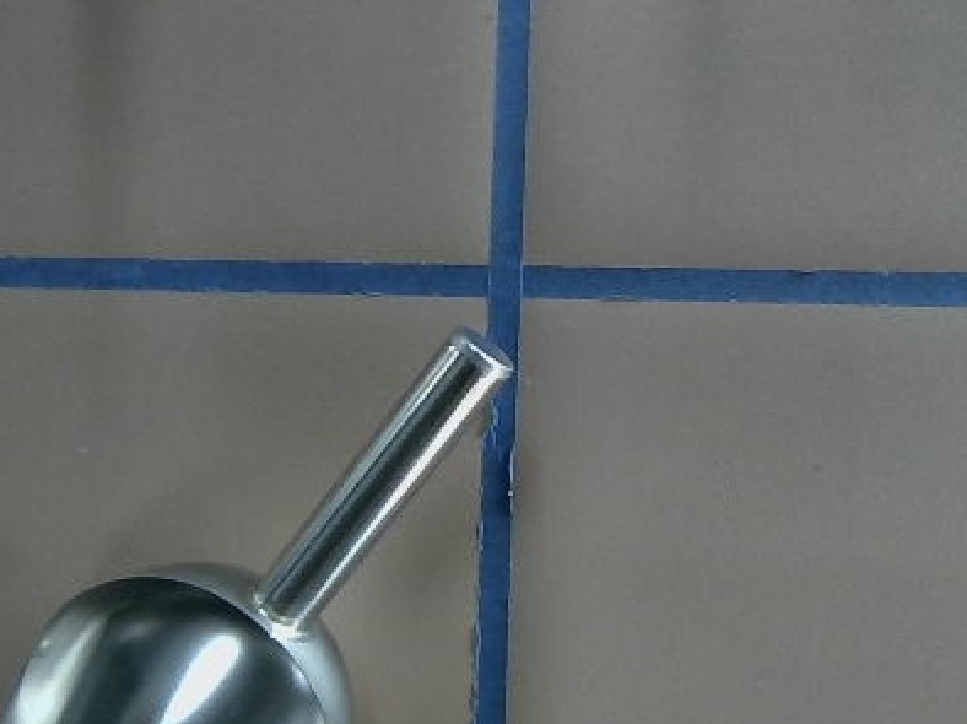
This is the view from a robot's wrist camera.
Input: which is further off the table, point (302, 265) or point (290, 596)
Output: point (290, 596)
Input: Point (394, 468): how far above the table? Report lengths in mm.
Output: 53
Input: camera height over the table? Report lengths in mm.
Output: 345
